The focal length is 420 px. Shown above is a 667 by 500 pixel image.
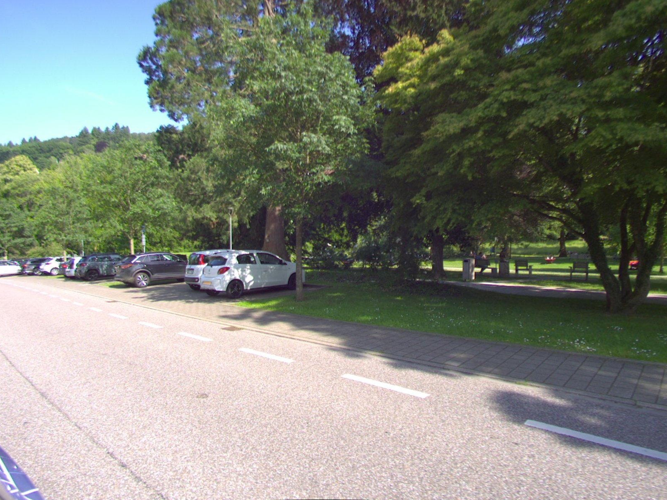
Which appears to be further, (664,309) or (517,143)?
(664,309)

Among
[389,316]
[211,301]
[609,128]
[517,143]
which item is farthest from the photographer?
[211,301]

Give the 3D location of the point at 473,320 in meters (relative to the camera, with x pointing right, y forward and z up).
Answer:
(2.77, 8.28, -1.35)

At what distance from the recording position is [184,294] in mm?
15482

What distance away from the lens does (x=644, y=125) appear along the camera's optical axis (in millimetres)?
5711

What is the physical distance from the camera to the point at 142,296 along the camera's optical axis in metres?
15.2

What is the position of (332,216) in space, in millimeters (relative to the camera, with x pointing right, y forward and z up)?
(-28, 13542, 1062)

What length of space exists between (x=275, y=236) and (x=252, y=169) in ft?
79.1

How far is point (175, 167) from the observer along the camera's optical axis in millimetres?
33162

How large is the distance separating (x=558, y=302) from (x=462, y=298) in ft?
9.52

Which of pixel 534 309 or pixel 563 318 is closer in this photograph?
pixel 563 318

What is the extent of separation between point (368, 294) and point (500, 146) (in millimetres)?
6718

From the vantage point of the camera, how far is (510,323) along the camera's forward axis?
785 cm

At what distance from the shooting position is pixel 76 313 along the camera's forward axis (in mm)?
11375

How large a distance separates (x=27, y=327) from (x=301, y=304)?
20.3 feet

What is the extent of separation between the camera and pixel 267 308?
10.8 m

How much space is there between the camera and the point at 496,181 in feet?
29.2

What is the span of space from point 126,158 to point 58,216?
1475 cm

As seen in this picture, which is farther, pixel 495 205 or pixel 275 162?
pixel 275 162

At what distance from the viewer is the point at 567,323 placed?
309 inches

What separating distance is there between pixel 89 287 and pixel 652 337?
22537 mm

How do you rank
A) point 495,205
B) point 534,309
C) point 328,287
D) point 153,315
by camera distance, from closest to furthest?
1. point 495,205
2. point 534,309
3. point 153,315
4. point 328,287

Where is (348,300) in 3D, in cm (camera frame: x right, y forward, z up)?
(41, 1162, -136)
